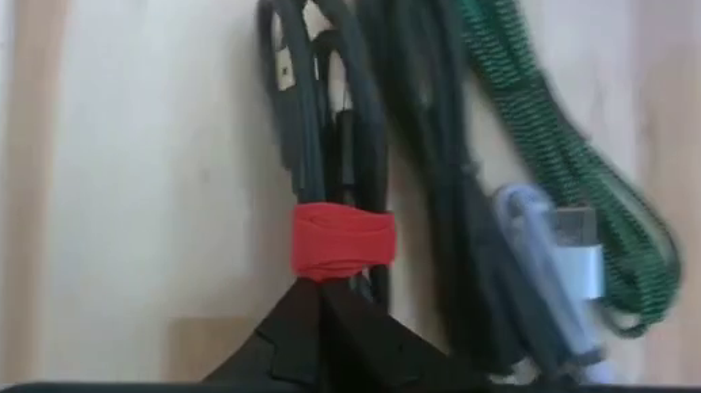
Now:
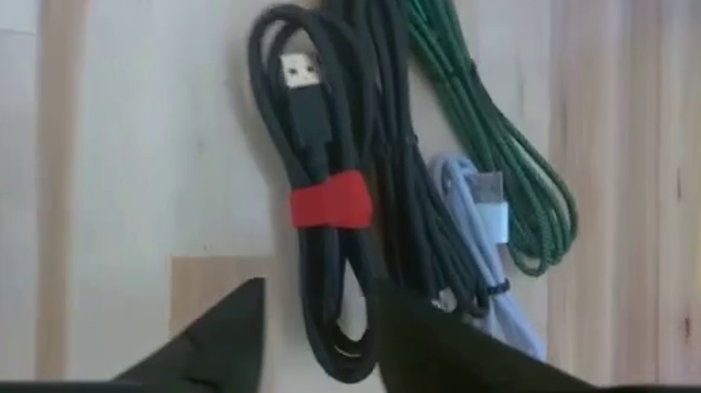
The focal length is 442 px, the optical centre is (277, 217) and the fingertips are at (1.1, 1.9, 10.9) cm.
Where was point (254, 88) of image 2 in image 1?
[268, 98]
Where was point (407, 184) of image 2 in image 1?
[466, 225]
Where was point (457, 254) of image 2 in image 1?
[534, 312]
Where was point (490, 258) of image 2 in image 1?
[576, 317]
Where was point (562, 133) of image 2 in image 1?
[651, 161]
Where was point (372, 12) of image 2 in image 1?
[421, 16]
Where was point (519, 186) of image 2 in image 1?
[606, 223]
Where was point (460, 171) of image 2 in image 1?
[532, 206]
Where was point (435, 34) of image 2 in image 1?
[494, 38]
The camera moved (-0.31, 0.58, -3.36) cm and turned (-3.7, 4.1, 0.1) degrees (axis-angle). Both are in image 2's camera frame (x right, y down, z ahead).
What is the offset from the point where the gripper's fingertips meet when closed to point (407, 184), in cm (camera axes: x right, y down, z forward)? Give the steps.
Same point in image 1: (466, 225)
Lens distortion: small
Without the rotation = (466, 225) rotated by (3.7, -4.1, -0.1) degrees = (430, 196)
Shift in x = 430 - 407 = 23 px
Pixels from centre = 430 - 277 = 153 px
Depth = (focal length * move right - pixels from centre * move ahead) / shift = (442 * (-0.31) - 153 * (-3.36)) / 23 = (-137.02 - (-514.08)) / 23 = 377.06 / 23 = 16.4 cm
Right of the camera = (x - centre x) * depth / focal length = (407 - 277) * 16.4 / 442 = 4.8 cm
Down from the camera = (y - centre y) * depth / focal length = (184 - 217) * 16.4 / 442 = -1.2 cm
Offset = (right, down, depth) - fingertips = (4.8, -1.2, 16.4) - (1.1, 1.9, 10.9) = (3.7, -3.1, 5.5) cm
Between the fingers? no
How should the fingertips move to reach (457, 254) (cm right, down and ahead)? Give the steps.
Same point in image 1: (534, 312)
Lens distortion: small
Without the rotation = (534, 312) rotated by (3.7, -4.1, -0.1) degrees = (491, 279)
Shift in x = 491 - 457 = 34 px
Pixels from centre = 491 - 277 = 214 px
Depth = (focal length * move right - pixels from centre * move ahead) / shift = (442 * (-0.31) - 214 * (-3.36)) / 34 = (-137.02 - (-719.04)) / 34 = 582.02 / 34 = 17.1 cm
Right of the camera = (x - centre x) * depth / focal length = (457 - 277) * 17.1 / 442 = 7.0 cm
Down from the camera = (y - centre y) * depth / focal length = (254 - 217) * 17.1 / 442 = 1.4 cm
Offset = (right, down, depth) - fingertips = (7.0, 1.4, 17.1) - (1.1, 1.9, 10.9) = (5.9, -0.5, 6.2) cm
Between the fingers? no
